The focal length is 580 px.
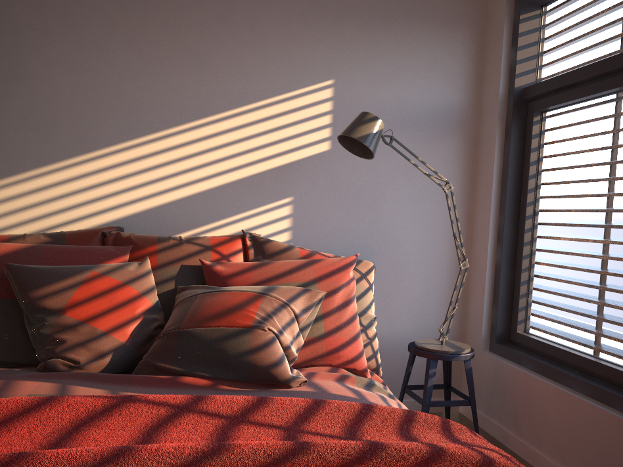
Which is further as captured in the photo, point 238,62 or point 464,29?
point 464,29

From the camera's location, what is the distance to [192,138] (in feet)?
10.0

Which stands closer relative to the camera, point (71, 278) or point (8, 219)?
point (71, 278)

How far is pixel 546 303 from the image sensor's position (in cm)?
298

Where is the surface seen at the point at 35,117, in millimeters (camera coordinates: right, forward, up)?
(-1362, 2889, 569)

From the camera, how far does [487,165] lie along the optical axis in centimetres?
328

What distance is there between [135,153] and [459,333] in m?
2.08

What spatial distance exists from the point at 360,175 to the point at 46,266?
1699 mm

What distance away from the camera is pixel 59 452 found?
3.59ft

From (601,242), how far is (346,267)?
1141 millimetres

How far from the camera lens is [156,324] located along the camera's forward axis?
2321 millimetres

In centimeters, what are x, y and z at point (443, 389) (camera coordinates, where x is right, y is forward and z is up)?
(72, 314, -85)

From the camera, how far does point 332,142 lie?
321 cm

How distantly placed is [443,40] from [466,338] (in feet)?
5.62

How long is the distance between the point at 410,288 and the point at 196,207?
4.22 feet

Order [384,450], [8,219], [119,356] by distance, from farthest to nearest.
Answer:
[8,219]
[119,356]
[384,450]

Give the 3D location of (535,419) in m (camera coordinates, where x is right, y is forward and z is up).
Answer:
(1.06, 2.72, -0.88)

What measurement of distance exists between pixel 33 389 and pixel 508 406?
2.24 meters

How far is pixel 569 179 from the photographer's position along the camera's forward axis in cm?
286

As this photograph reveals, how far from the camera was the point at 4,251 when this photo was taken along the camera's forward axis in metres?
2.38

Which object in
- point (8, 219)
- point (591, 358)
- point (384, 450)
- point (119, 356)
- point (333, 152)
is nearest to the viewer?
point (384, 450)

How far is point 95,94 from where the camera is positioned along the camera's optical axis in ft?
9.66
